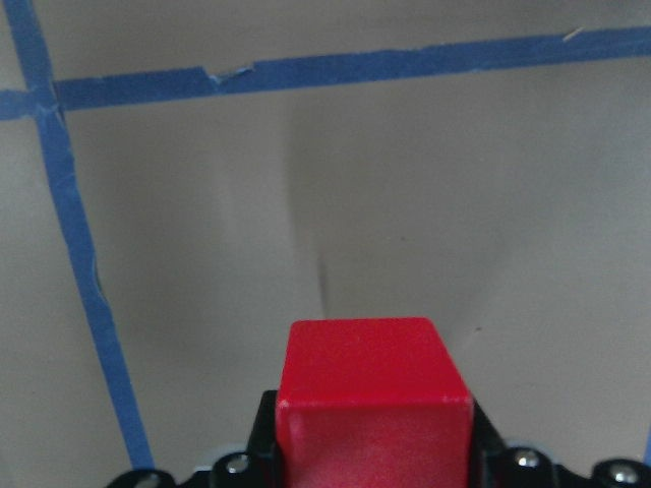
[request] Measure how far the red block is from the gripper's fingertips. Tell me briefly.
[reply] Around 45 millimeters, I'd say.
